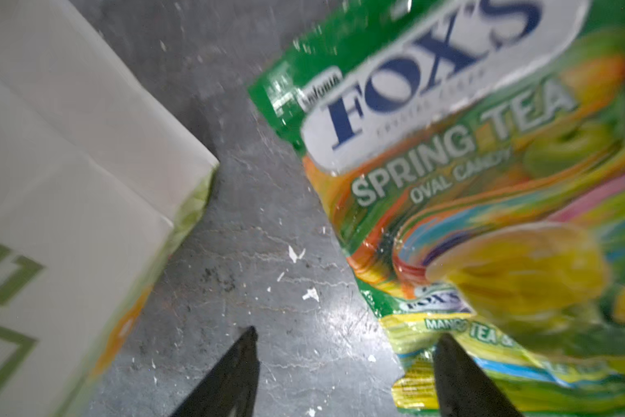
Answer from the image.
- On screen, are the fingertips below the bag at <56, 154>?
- yes
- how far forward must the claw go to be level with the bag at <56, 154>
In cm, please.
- 4.5 cm
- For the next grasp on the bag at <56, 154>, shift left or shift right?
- left
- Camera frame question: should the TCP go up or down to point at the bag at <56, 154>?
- up
